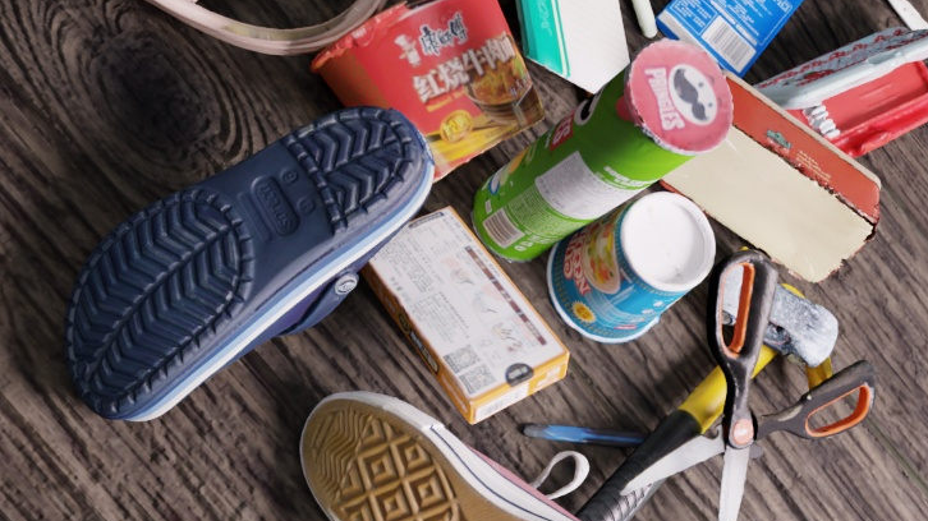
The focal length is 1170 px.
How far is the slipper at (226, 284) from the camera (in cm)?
72.8
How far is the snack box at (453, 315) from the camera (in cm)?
77.6
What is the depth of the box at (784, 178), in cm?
90.1
